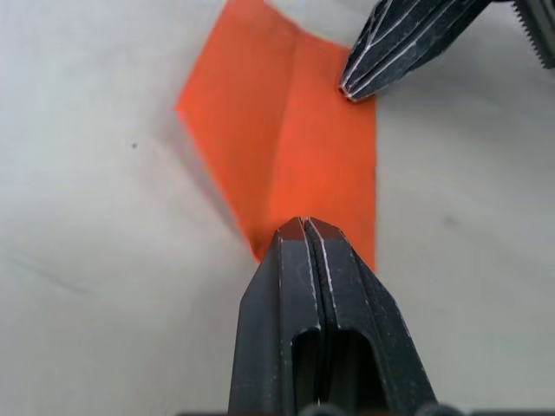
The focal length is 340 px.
the point at x=62, y=225 depth from viewpoint - 101 millimeters
camera-nearest of the point at x=311, y=290 and the point at x=68, y=295 - The point at x=311, y=290
depth at the point at x=69, y=74 - 128 millimeters
depth to the point at x=186, y=195 - 107 millimeters
estimated depth of the point at x=359, y=246 - 108 millimeters
